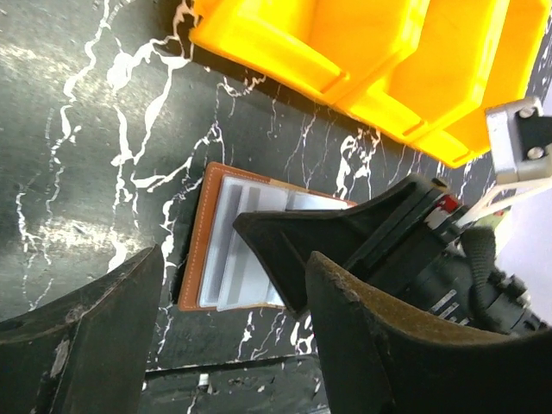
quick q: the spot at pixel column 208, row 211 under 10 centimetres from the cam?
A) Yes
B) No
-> B
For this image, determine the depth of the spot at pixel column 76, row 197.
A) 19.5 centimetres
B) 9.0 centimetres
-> A
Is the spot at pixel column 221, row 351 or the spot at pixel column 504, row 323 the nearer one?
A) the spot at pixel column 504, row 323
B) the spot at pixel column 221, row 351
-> A
